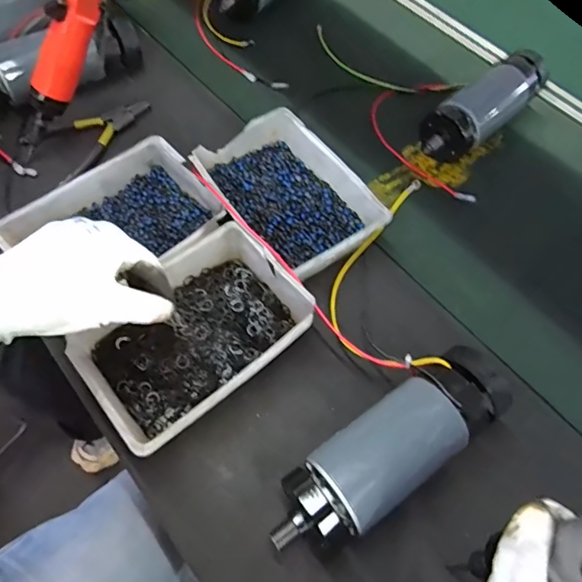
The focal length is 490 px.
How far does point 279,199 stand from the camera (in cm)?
58.1

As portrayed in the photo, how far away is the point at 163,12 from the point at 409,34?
0.463 meters

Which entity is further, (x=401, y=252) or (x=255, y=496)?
(x=401, y=252)

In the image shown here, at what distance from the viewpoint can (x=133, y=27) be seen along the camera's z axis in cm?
66.0

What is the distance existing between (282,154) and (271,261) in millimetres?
199

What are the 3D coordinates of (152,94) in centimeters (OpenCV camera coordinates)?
(-20.5, -29.2, 72.2)

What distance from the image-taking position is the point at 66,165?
1.971ft

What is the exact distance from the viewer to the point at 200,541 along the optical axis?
405 mm

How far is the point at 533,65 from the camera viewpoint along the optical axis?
2.303ft

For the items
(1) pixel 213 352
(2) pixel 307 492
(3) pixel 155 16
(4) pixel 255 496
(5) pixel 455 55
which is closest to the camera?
(2) pixel 307 492

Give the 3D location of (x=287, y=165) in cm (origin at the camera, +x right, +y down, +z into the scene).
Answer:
(-0.5, -15.7, 60.8)

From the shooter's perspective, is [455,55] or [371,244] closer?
[371,244]

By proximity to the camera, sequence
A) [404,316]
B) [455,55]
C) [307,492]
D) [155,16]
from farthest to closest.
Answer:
[455,55]
[155,16]
[404,316]
[307,492]

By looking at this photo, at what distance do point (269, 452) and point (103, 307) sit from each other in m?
0.197

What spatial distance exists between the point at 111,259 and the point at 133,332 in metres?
0.123

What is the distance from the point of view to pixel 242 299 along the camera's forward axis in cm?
49.8

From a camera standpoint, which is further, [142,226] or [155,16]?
[155,16]

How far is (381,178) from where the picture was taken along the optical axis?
638 mm

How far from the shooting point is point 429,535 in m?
0.415

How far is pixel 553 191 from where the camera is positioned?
2.181 ft

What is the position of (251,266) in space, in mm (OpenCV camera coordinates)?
(-43, -27, 532)

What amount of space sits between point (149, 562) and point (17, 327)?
32.7cm

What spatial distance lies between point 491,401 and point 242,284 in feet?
0.856
